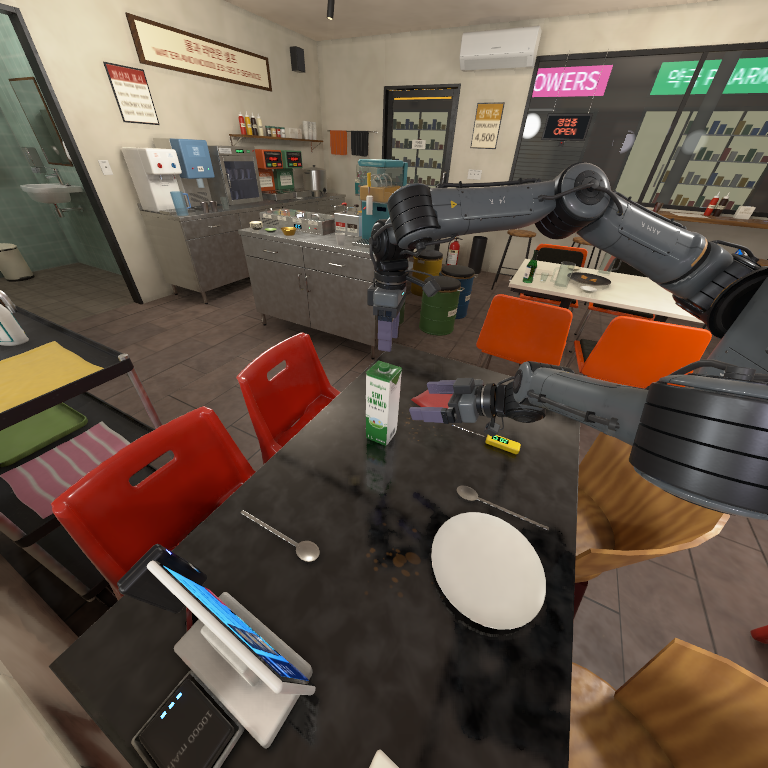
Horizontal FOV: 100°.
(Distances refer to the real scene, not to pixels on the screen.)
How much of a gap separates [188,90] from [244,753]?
4.737 meters

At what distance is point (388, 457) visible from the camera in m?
0.851

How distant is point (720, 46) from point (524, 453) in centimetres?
467.8

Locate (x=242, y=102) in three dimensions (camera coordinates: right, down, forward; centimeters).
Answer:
(-163.4, -325.0, 370.0)

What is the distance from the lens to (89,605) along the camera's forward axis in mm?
1192

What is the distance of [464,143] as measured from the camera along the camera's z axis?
4.145 m

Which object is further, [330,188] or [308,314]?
[330,188]

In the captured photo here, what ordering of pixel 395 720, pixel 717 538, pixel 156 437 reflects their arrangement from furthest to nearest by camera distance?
pixel 717 538
pixel 156 437
pixel 395 720

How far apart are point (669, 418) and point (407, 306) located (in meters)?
3.492

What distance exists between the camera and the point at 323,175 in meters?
4.672

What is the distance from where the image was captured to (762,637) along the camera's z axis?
1157 mm

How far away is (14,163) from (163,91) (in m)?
2.288

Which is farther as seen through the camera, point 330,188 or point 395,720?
point 330,188

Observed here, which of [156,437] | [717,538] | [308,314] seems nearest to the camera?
[156,437]

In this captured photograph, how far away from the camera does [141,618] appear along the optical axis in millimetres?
545

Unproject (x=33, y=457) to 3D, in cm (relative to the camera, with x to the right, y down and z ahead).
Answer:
(-122.0, 25.6, 111.5)

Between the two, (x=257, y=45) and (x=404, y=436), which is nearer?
(x=404, y=436)

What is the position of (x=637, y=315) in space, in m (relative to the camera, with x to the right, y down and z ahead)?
(1.997, -0.540, 2.525)

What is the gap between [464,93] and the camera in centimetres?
389.4

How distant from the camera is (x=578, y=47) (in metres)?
3.292

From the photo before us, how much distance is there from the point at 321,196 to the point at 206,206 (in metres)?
1.926

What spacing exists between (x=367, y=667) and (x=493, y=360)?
2508mm

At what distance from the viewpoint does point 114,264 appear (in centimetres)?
404.4
